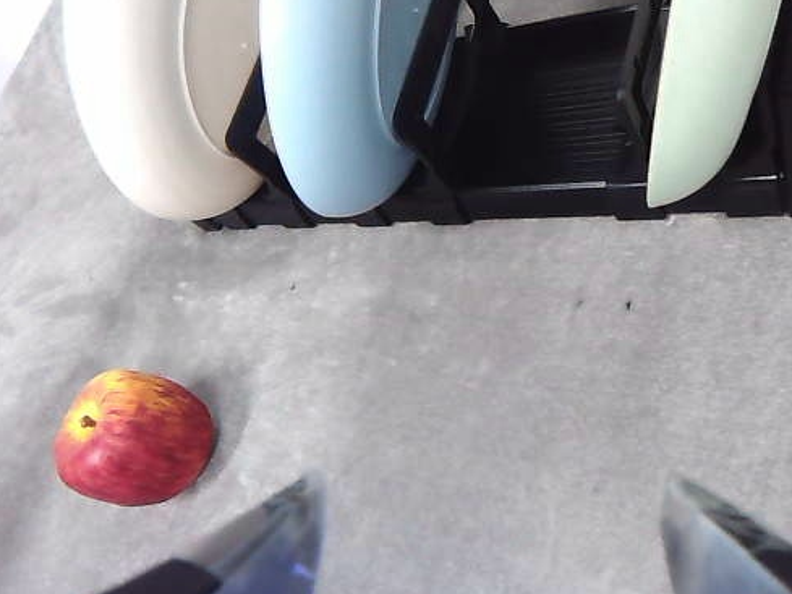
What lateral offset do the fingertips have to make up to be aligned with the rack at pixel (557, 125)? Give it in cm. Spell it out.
Right three centimetres
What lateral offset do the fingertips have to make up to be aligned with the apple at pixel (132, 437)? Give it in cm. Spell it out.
Left eighteen centimetres
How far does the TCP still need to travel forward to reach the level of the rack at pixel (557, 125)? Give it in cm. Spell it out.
Twenty-nine centimetres
